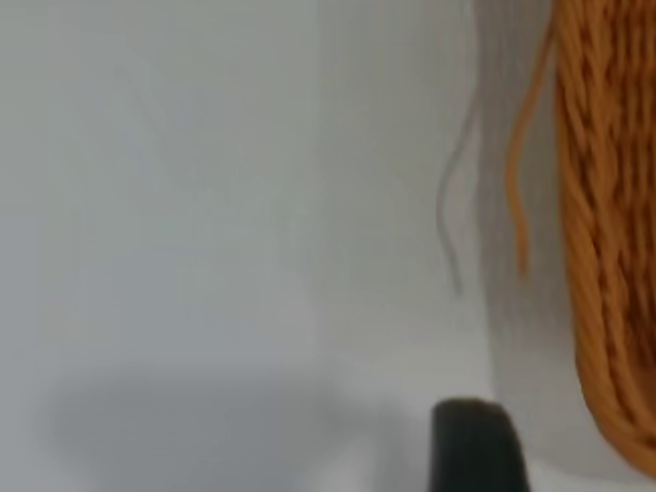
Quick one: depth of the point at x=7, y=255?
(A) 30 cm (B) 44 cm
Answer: (B) 44 cm
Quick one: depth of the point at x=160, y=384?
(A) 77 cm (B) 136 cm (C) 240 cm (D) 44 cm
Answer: (D) 44 cm
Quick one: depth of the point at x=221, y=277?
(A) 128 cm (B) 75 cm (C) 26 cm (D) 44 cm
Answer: (D) 44 cm
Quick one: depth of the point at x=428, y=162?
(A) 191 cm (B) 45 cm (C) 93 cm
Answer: (B) 45 cm
